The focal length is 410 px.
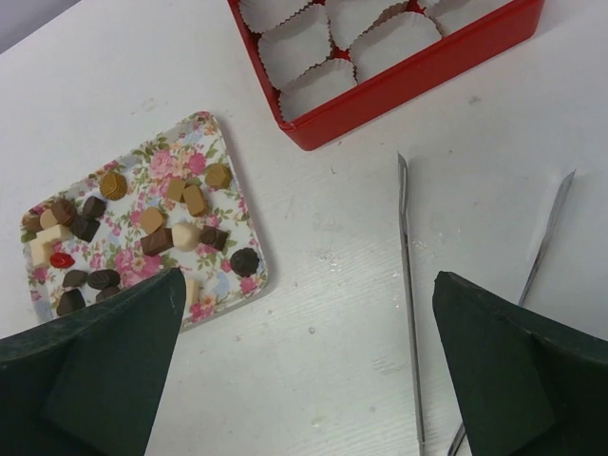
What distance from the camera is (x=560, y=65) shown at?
1.156 feet

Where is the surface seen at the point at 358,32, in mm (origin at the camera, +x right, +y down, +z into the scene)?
(54, -194, 406)

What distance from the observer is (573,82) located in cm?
34.7

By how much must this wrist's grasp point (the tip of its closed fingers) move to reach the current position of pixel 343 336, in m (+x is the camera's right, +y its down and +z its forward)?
(0.035, 0.082, 0.231)

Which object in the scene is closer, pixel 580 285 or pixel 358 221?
pixel 580 285

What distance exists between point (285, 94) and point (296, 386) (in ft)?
0.949

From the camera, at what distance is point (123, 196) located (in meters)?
0.487

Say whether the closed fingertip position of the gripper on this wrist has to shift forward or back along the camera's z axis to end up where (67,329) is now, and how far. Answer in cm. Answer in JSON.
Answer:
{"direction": "back", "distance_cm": 5.9}

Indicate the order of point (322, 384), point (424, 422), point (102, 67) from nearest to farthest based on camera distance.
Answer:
point (424, 422) → point (322, 384) → point (102, 67)

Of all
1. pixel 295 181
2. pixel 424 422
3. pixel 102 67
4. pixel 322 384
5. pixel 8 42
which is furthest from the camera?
pixel 8 42

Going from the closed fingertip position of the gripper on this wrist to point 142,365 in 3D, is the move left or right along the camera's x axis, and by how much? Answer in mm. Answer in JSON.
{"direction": "left", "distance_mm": 46}

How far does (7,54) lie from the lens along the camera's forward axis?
605 mm

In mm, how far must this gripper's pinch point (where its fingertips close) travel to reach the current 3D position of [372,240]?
244

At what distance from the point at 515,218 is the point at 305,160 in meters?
0.204

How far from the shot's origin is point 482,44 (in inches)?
13.80

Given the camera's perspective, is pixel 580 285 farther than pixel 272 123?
No

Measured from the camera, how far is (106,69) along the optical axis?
1.754 ft

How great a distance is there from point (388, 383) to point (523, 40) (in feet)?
1.091

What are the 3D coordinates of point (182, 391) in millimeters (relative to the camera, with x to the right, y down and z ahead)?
(-125, 169, 428)

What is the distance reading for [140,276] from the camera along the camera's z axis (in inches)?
18.21

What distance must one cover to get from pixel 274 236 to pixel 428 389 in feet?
0.662

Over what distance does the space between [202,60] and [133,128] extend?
118mm

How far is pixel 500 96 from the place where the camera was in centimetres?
36.6

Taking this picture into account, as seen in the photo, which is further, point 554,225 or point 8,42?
point 8,42

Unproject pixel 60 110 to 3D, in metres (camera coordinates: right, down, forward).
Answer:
(-0.323, -0.156, 0.551)

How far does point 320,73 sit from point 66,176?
1.146 feet

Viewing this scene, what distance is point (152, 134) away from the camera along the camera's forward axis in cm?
49.5
